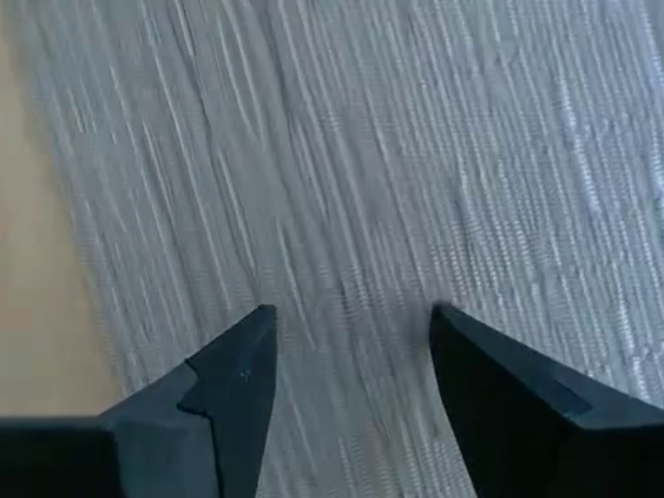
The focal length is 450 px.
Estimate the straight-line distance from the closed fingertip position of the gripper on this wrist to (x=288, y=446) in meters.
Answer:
0.035

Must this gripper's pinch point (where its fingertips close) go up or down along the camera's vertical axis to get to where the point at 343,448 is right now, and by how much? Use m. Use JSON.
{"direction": "down", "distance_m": 0.031}

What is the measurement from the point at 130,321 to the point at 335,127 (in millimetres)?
70

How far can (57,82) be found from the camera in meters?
0.107

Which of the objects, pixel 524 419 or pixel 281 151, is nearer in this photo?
pixel 524 419

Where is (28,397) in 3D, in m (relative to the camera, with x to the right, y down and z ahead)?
(-0.079, 0.039, 0.112)

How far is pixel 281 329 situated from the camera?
0.109m

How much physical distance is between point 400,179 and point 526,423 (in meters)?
0.059

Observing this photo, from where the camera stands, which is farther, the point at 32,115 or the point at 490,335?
the point at 32,115

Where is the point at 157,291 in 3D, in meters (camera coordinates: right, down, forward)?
(-0.043, 0.010, 0.109)

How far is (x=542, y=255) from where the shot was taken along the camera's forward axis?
0.106 meters

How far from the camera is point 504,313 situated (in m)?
0.107

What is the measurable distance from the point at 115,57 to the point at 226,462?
0.096 m

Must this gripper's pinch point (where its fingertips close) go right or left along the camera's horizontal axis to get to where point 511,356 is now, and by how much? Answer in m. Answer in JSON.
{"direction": "right", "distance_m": 0.024}

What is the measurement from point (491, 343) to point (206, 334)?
0.217 ft

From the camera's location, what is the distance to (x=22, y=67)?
107 millimetres

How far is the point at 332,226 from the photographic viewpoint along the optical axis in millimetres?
107

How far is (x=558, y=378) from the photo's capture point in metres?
0.070

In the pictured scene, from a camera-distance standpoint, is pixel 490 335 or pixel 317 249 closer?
pixel 490 335

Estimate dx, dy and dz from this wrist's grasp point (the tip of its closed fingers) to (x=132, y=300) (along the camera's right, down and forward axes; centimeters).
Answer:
(-5.7, -0.6, 0.0)

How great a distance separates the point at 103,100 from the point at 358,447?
10.6 centimetres

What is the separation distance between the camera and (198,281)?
0.358 ft

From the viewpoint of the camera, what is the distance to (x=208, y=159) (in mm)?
107

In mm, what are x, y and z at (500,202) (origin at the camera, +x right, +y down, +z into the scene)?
(39, -11, 106)

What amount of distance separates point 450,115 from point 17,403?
0.131m
